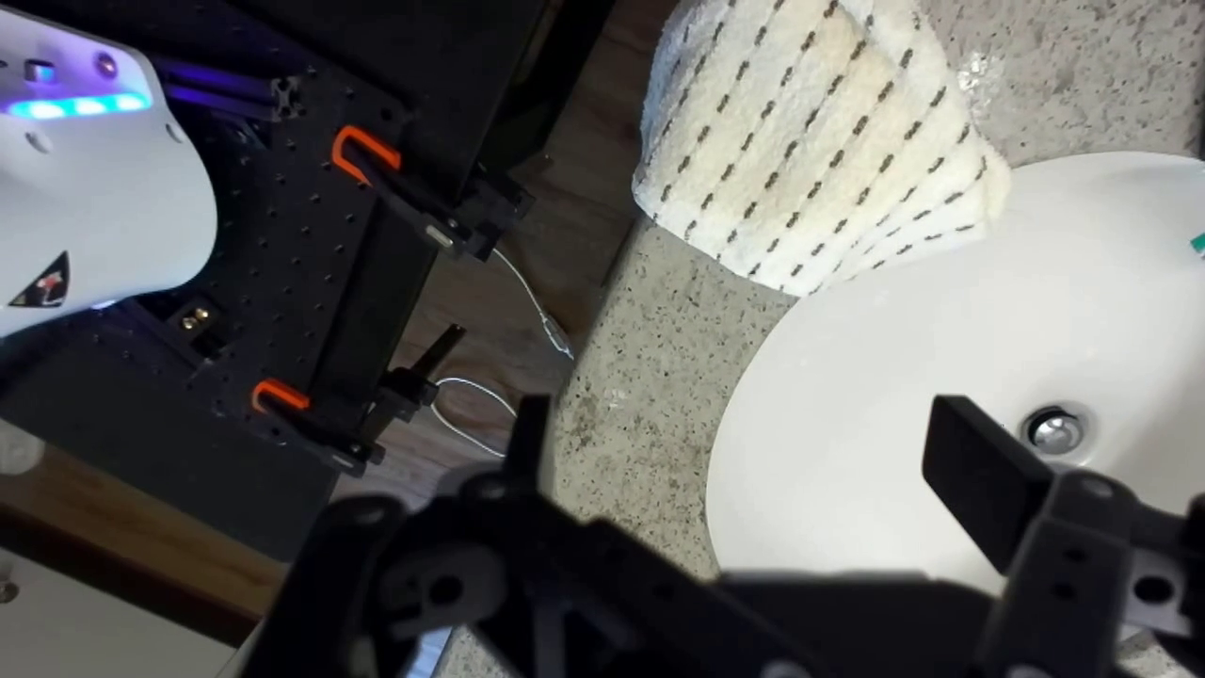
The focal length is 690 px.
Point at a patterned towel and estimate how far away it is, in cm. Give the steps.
Pixel: (810, 151)
Endpoints: (642, 149), (995, 149)
Size in the image = 995 - 642 = 353 px
True size: about 17.6 cm
Distance = focal length * true size / size in the image = 690 * 17.6 / 353 = 34.4 cm
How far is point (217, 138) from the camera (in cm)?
44.8
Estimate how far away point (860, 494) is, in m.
0.547
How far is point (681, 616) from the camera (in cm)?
7.9
